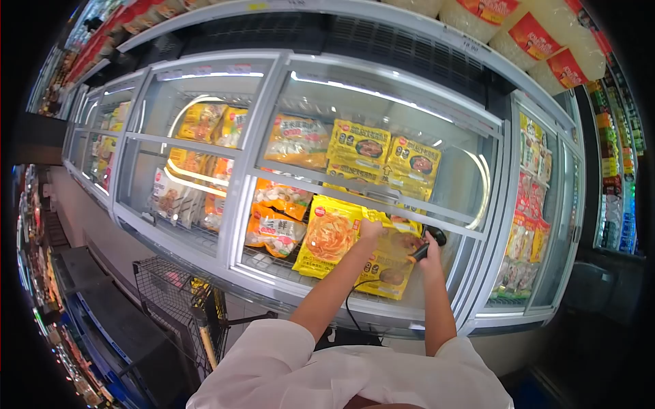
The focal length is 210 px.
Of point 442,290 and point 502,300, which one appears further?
point 502,300

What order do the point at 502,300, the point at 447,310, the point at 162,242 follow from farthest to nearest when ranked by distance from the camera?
the point at 502,300, the point at 162,242, the point at 447,310

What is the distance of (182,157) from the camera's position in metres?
0.824

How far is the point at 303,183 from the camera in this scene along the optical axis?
0.502m

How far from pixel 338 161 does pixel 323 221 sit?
23.8 cm

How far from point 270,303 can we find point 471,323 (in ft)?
2.197

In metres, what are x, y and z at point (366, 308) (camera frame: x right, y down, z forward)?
(0.090, 0.289, 0.513)

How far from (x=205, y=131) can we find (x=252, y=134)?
56.3 centimetres

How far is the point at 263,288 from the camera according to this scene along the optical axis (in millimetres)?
515

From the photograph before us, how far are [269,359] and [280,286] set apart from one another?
1.062 feet

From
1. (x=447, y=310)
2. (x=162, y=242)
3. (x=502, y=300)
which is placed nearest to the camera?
(x=447, y=310)

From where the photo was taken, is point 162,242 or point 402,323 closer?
point 162,242

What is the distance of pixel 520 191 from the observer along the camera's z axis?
826 millimetres

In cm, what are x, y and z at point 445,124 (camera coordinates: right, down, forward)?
(43.1, -30.1, 68.6)

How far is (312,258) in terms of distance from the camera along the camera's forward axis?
73.4cm

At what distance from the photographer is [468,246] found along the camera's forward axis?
0.546 metres

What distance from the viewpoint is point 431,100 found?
0.504 m

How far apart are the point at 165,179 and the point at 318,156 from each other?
0.745 metres

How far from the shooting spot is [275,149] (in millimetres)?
867

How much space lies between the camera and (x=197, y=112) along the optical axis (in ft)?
2.717

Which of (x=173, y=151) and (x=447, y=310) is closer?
(x=447, y=310)

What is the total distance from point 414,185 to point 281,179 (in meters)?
0.534

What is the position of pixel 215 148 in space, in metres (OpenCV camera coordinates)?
(-0.332, -0.153, 0.506)
